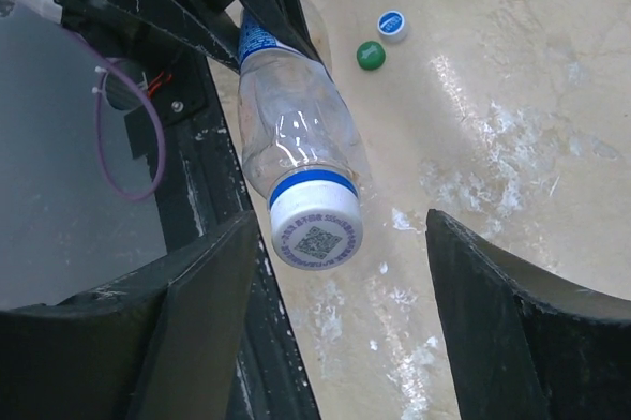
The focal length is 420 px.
> From the camera's perspective, if the gripper moves sideways to knock the blue-and-white cap at <391, 25> aside, is the gripper side closest to the blue-and-white cap at <391, 25> its right or left?
right
> To crop the white cap at <316, 235> out of the photo while keeping the green cap at <367, 54>, which edge should you trim from: bottom or top?
bottom
> Would a rule saying the gripper must be to the left of the blue-and-white cap at <391, 25>, in the camera's view, be satisfied?
yes
